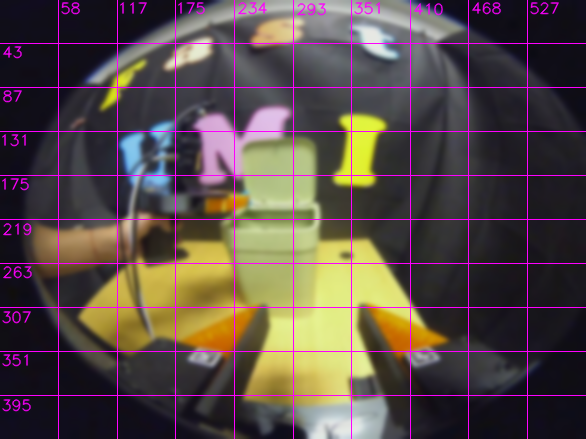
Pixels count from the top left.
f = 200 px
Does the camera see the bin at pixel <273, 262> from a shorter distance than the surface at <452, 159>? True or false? true
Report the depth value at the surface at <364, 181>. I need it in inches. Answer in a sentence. From where the picture was taken, the surface at <364, 181> is about 25.9 inches away.
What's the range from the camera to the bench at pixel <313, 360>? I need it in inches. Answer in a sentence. Along the camera's viewing axis, the bench at pixel <313, 360> is 11.7 inches out.
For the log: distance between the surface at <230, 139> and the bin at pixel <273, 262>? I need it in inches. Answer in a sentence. Measured point to point, the surface at <230, 139> and the bin at pixel <273, 262> are 19.5 inches apart.
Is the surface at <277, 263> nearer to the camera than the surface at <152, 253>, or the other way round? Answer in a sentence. Looking at the surface at <152, 253> and the surface at <277, 263>, the camera sits closer to the surface at <152, 253>.
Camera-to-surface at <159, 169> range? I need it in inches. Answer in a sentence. Along the camera's viewing axis, the surface at <159, 169> is 24.5 inches out.
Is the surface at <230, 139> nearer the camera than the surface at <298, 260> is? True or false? false
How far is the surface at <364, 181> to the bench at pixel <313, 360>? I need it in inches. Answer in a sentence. As the crow flies, the surface at <364, 181> to the bench at pixel <313, 360> is 25.1 inches.
